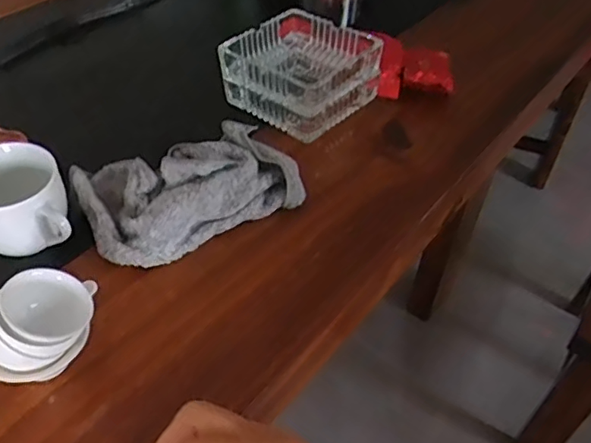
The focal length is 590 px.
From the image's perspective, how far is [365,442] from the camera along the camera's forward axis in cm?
107.0

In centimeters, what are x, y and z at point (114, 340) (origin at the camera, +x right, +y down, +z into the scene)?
(-12.8, 8.4, 41.7)

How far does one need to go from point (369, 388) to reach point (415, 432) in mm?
114

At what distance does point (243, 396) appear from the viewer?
39.8 cm

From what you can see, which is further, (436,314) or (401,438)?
(436,314)

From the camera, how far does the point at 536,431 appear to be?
103.4cm

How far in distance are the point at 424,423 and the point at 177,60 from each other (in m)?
0.791

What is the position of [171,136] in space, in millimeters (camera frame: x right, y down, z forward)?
(-170, -117, 809)

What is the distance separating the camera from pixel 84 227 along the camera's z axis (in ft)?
1.592

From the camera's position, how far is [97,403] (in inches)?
15.03

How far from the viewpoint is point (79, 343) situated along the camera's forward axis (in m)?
0.379

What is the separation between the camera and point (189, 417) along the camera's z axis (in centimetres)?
26.5

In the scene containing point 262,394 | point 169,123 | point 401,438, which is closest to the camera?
point 262,394

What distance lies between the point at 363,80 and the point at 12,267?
364 mm

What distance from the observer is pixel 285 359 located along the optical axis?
42.1 cm

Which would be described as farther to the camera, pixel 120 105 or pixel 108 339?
pixel 120 105

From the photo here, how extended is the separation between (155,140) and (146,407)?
20.24 inches

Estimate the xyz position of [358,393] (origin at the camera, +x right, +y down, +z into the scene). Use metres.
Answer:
(0.119, 0.325, 1.112)

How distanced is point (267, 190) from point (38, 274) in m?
0.200

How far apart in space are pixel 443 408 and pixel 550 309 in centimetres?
35.6

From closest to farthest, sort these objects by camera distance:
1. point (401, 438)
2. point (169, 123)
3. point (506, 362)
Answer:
point (169, 123)
point (401, 438)
point (506, 362)

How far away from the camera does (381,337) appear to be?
4.190ft

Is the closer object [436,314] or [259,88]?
[259,88]
